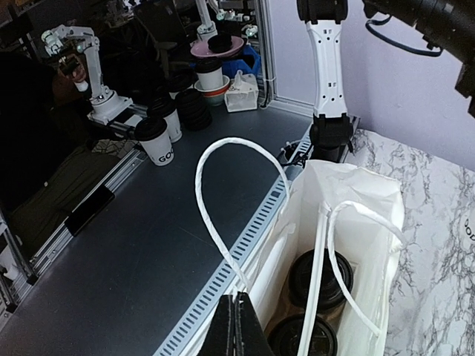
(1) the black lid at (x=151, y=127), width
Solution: 8.7 centimeters
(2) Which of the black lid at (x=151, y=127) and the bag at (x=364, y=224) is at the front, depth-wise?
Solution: the bag
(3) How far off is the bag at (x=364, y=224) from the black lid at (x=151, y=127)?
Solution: 51.4 centimeters
